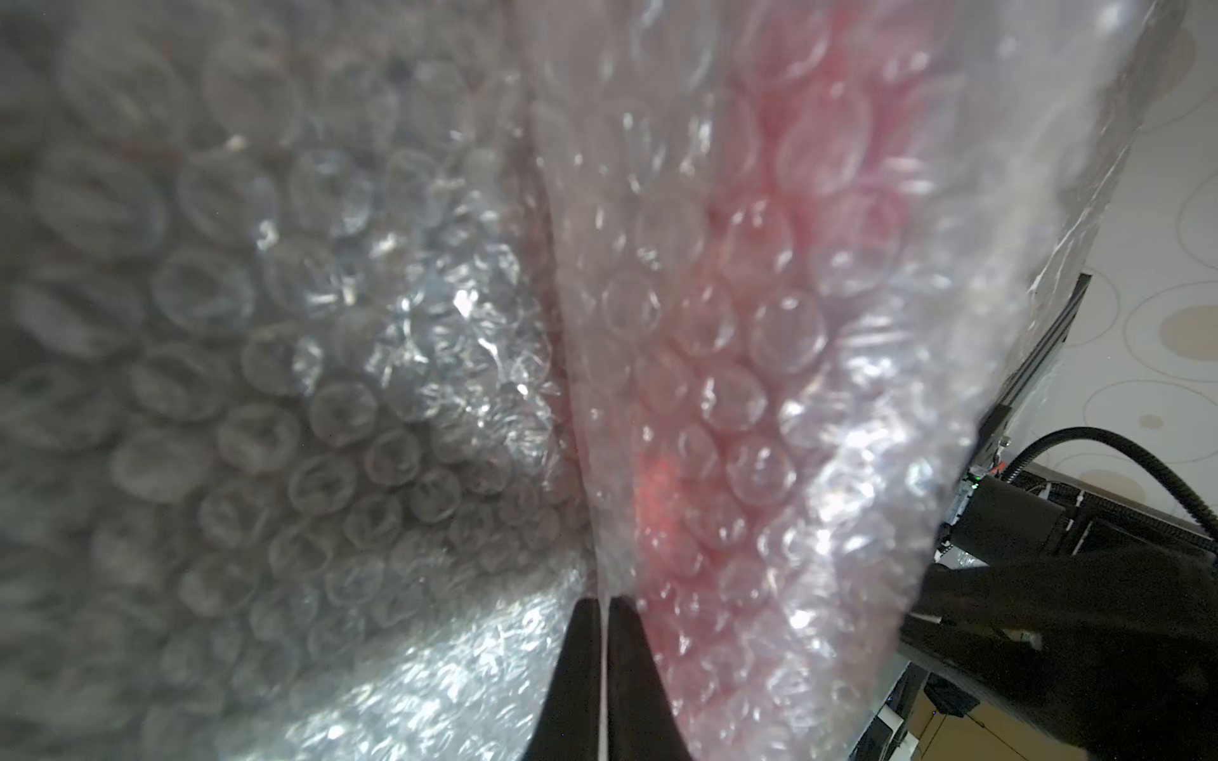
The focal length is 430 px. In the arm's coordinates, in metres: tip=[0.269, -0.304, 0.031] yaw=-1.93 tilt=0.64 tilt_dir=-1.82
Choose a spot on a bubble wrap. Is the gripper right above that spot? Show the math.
Bubble wrap: at (298, 534)
Where the gripper would land: (556, 561)
Offset right in the image ≈ -0.048 m
Offset up in the image ≈ 0.034 m
Image right, in the arm's axes = (cos(yaw), sin(yaw)) = (cos(-1.93), sin(-1.93)) = (-0.352, -0.936)
Image up, in the arm's axes = (-sin(yaw), cos(yaw)) = (0.936, -0.352)
Move = offset right × image right + offset up × image up = -0.048 × (-0.352, -0.936) + 0.034 × (0.936, -0.352) = (0.049, 0.033) m
New position = tip + move = (0.269, -0.304) + (0.049, 0.033) = (0.318, -0.271) m
Length of the move = √(0.049² + 0.033²) = 0.059 m
Lined up (within 0.02 m)? 0.059 ≥ 0.02, so no
